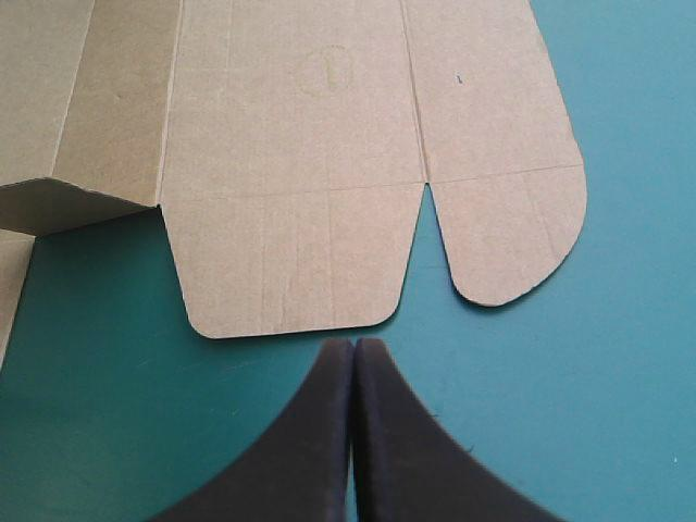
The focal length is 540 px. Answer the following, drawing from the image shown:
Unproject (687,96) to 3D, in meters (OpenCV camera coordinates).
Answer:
(0.187, -0.077, 0.297)

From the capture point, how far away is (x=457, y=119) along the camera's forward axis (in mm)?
312

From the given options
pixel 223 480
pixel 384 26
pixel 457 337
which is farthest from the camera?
pixel 384 26

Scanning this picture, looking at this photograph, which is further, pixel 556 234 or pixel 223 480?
pixel 556 234

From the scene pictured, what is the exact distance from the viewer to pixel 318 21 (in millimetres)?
365

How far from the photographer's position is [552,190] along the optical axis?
0.927 feet

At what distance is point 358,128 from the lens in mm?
318

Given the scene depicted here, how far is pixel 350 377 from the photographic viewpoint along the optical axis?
99mm

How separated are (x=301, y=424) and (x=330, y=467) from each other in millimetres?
13

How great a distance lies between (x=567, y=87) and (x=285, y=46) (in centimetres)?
17.9

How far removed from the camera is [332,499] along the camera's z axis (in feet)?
0.208

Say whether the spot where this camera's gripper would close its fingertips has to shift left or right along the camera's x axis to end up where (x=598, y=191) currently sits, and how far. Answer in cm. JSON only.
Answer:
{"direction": "right", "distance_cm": 12.9}

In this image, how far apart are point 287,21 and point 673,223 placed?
0.266m

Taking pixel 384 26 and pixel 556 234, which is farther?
pixel 384 26

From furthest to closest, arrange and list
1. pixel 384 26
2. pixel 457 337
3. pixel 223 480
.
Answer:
pixel 384 26, pixel 457 337, pixel 223 480

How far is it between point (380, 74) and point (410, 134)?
0.051 metres

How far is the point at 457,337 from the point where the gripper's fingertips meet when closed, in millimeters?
146

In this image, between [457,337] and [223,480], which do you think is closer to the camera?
[223,480]

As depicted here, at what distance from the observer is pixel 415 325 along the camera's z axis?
263mm

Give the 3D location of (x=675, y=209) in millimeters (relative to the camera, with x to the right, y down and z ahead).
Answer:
(164, -13, 270)

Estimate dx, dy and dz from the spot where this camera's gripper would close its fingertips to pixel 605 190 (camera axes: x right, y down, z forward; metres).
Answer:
(0.133, -0.055, 0.158)

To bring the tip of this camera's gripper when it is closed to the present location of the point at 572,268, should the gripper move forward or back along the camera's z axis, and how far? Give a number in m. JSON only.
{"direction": "forward", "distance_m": 0.143}

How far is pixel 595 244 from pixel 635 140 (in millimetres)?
67

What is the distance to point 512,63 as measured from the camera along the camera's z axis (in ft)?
1.067

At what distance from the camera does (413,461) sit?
7.3 centimetres

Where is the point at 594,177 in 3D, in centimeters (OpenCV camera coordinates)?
(13.0, -3.1, 28.5)
